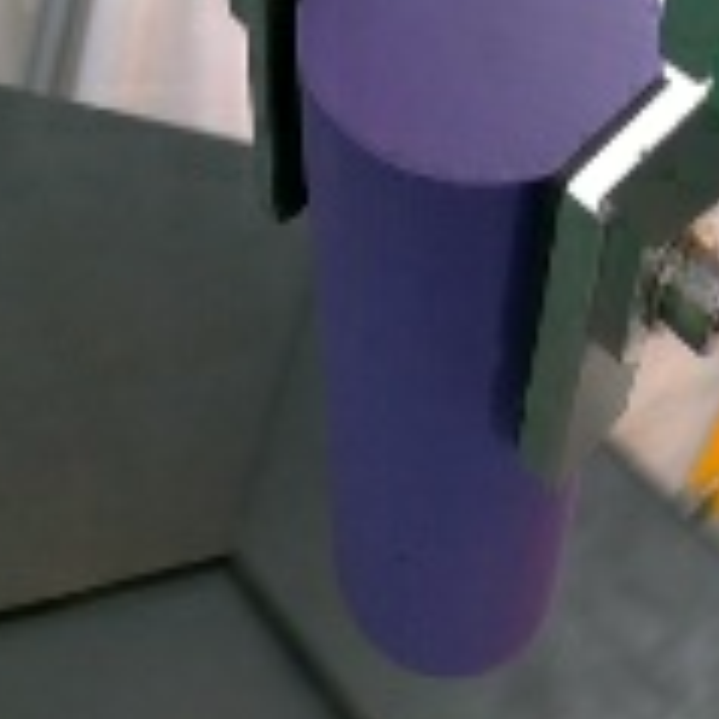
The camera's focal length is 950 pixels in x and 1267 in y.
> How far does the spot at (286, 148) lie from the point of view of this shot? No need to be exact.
15 centimeters.
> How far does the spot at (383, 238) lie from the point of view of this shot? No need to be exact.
13 centimeters.
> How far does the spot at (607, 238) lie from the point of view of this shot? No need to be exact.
12 centimeters.
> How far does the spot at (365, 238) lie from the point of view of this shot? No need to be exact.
14 centimeters.
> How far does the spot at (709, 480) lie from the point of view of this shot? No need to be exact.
60 centimeters.
